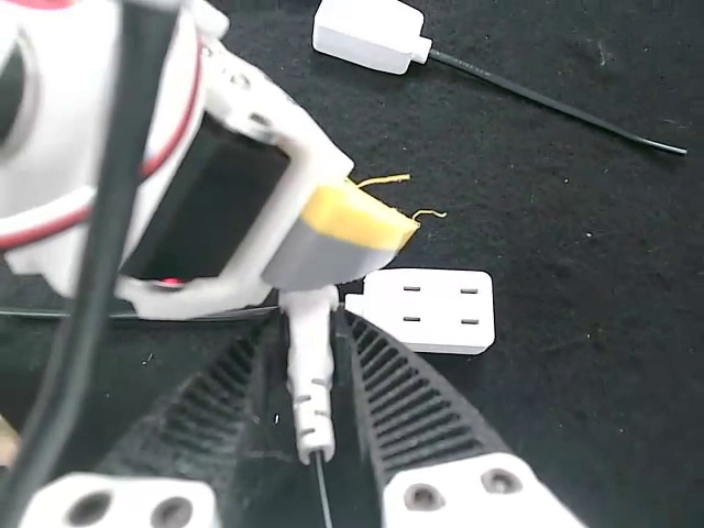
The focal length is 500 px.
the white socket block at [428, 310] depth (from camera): 7.3 inches
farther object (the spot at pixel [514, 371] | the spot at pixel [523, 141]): the spot at pixel [523, 141]
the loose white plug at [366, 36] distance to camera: 9.4 inches
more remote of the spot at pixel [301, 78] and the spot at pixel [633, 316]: the spot at pixel [301, 78]
